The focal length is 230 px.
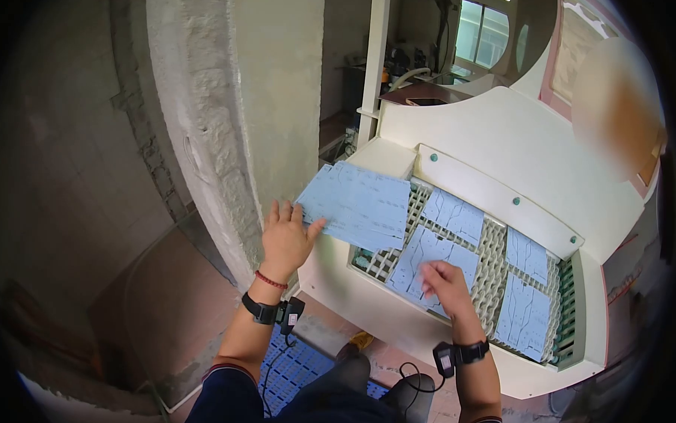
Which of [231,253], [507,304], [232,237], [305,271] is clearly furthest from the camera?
[231,253]

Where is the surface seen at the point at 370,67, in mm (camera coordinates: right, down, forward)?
(111, -456, 625)

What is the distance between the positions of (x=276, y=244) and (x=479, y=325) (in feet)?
1.225

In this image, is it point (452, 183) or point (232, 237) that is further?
point (232, 237)

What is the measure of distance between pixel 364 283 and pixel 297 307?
0.567 ft

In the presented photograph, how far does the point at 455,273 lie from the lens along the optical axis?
33.8 cm

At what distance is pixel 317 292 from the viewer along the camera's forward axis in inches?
26.64

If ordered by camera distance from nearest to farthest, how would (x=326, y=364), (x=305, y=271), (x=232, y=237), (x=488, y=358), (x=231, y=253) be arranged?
1. (x=488, y=358)
2. (x=305, y=271)
3. (x=232, y=237)
4. (x=231, y=253)
5. (x=326, y=364)

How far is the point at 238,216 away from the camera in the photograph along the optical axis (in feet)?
2.270

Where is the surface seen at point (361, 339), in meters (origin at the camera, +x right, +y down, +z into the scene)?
(0.138, 0.713, 1.132)

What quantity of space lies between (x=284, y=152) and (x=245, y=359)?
2.063ft

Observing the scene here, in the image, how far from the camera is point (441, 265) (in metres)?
0.374

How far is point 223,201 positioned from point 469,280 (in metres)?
0.699

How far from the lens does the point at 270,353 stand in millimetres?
1046

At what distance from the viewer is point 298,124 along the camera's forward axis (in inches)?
28.19

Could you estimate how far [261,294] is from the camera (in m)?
0.342

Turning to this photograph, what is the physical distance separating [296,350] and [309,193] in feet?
3.316

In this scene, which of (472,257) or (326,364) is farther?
(326,364)

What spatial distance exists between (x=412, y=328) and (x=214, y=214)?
2.408 feet

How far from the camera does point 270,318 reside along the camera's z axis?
0.340 meters

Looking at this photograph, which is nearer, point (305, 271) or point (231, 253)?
point (305, 271)

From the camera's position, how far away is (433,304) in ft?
1.411

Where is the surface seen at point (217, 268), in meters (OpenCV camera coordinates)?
(-0.846, 0.408, 1.429)
